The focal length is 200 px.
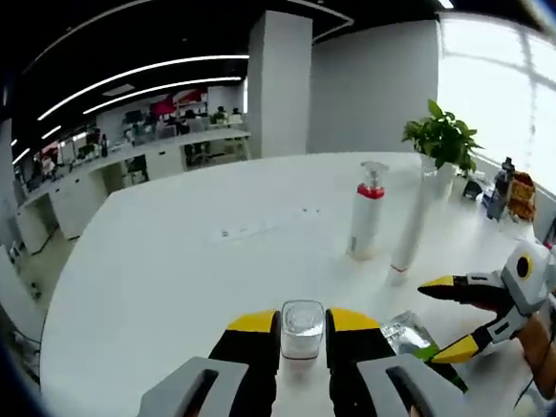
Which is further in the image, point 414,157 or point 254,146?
point 254,146

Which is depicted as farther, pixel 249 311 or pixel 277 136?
pixel 277 136

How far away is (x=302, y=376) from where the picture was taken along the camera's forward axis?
16.0cm

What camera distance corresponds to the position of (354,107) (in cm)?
252.5

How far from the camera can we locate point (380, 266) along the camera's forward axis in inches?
12.13

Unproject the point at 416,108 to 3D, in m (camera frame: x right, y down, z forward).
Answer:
(1.526, -1.169, 1.692)

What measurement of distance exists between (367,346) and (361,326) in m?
0.02

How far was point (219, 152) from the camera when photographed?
366.9cm

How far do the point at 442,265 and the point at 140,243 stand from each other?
637 millimetres

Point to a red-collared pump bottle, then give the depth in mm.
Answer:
[367, 211], 288 mm

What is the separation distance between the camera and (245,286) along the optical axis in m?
0.28

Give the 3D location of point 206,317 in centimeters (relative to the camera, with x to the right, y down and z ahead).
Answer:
(-9.9, 14.3, 23.1)

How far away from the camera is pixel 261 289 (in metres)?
0.28

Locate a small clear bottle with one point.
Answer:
(302, 328)

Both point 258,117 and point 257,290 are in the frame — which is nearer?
point 257,290

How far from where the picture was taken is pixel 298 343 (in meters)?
0.11

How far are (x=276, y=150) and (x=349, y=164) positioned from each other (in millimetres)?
1887

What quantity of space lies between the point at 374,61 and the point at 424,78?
0.81 meters

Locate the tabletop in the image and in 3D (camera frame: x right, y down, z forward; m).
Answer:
[194, 263], at (-0.149, 0.095, 0.327)

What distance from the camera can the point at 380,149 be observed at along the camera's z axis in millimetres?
2323
